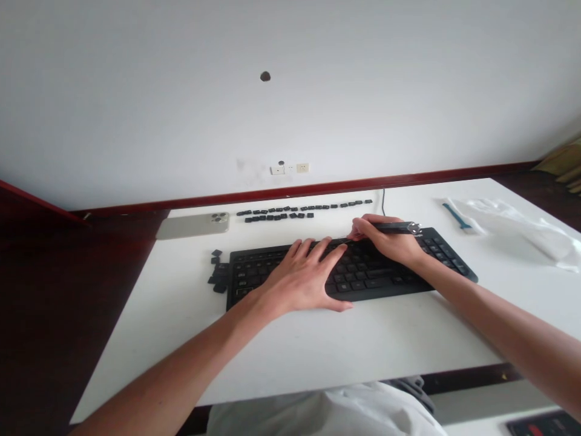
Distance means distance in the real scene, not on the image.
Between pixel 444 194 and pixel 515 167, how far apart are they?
6.635 feet

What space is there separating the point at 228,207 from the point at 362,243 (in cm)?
34.1

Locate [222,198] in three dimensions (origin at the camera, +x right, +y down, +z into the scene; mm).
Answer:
(-505, -193, 1421)

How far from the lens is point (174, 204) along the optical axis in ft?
5.002

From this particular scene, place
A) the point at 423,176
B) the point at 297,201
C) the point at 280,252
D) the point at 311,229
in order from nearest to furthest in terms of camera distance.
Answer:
the point at 280,252 < the point at 311,229 < the point at 297,201 < the point at 423,176

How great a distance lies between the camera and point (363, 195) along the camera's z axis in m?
0.492

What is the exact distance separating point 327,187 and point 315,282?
42.49 inches

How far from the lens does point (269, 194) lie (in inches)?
51.52

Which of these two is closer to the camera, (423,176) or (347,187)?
(347,187)

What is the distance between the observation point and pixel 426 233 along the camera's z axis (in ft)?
1.223

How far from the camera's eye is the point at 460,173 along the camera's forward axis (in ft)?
5.276

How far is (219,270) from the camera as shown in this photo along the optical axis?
1.183 ft

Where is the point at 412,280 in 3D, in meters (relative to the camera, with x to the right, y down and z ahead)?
(0.207, 0.138, 0.311)

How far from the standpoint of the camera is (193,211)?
48.6 centimetres

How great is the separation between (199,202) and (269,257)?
135.7 cm

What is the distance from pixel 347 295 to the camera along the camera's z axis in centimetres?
30.6

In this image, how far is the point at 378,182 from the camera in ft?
4.516

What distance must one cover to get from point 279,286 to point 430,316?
25.1 centimetres

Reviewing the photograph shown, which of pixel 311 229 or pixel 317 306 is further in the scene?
pixel 311 229

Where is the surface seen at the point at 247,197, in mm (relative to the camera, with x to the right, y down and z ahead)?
(-311, -194, 1373)

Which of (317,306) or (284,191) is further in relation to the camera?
(284,191)

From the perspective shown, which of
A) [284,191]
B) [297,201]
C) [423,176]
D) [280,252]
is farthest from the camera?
[423,176]

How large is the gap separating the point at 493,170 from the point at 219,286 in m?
2.431
